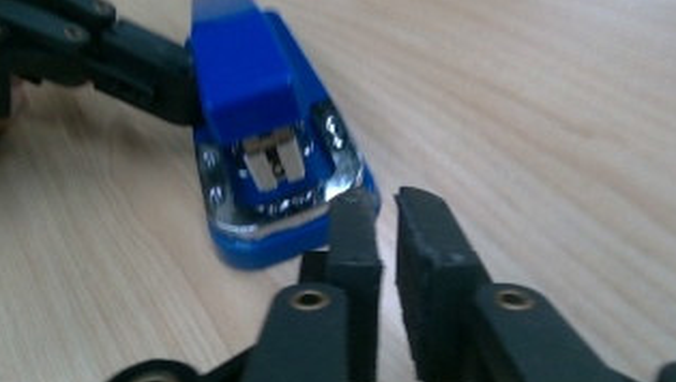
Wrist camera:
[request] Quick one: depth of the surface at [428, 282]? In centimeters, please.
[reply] It's about 7.1 cm away.
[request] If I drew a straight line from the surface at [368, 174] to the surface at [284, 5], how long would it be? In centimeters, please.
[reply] Close to 14.1 cm.
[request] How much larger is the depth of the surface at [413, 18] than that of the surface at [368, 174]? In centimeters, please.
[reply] The surface at [413, 18] is farther by 7.2 cm.
